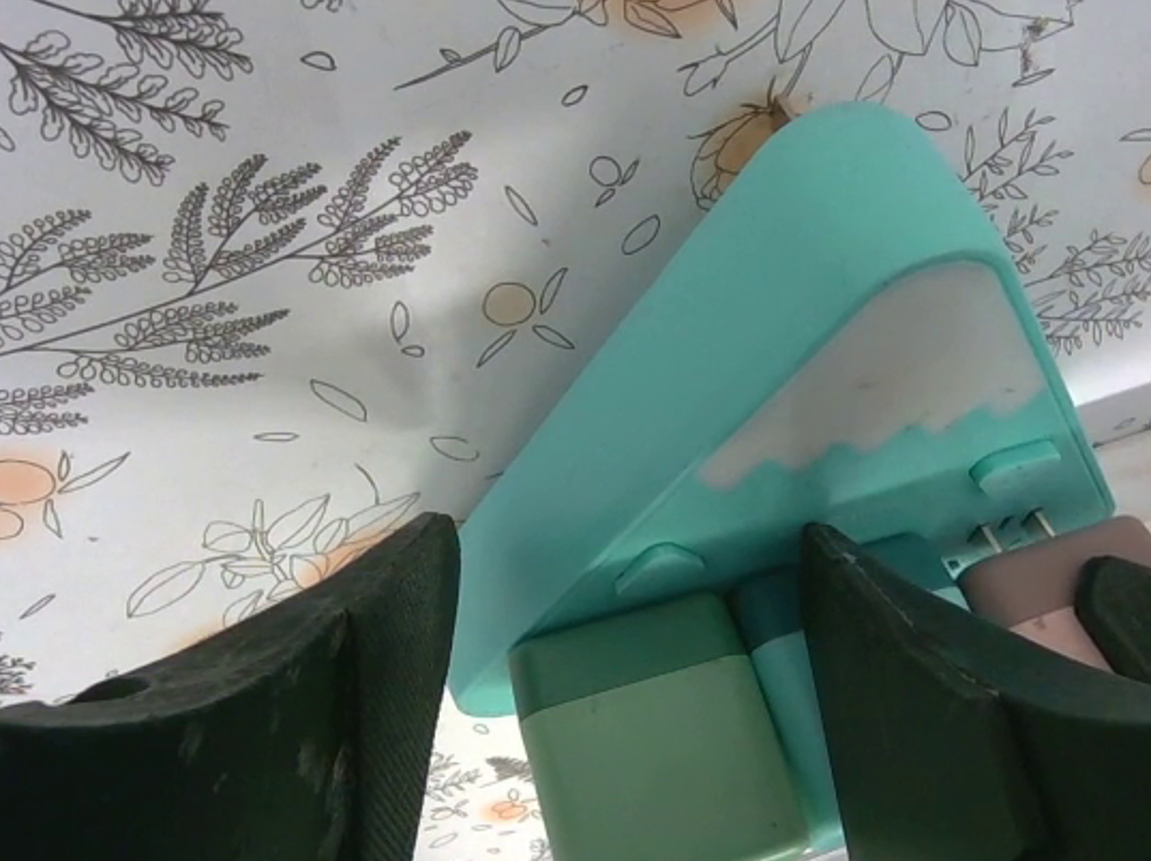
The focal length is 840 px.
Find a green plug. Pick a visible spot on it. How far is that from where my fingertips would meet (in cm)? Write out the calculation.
Where the fingertips would meet: pixel (622, 534), depth ≈ 14.9 cm
Green plug: pixel (646, 769), depth ≈ 13.3 cm
Forward = object depth - fingertip depth = 13.3 - 14.9 = -1.6 cm
Right of the fingertips ≈ 0.4 cm
Down from the fingertips ≈ 3.5 cm
Distance = √(forward² + right² + down²) = √((-1.6)² + 0.4² + 3.5²) = 3.9 cm
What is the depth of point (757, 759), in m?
0.13
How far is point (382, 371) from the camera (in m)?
0.15
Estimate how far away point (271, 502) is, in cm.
16.1
